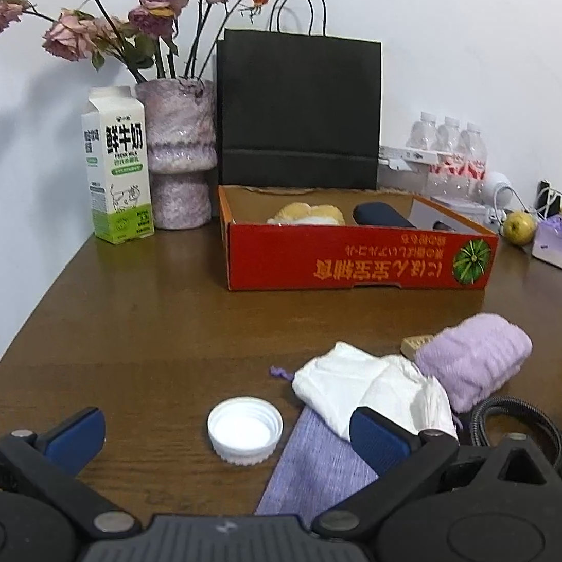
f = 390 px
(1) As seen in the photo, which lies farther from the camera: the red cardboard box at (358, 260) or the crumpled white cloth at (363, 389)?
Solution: red cardboard box
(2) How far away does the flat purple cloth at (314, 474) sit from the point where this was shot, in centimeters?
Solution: 18
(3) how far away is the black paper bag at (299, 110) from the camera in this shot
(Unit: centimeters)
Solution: 52
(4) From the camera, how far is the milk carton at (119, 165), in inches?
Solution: 20
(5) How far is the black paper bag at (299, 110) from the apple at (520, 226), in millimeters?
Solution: 470
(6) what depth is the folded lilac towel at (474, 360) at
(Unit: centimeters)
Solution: 20
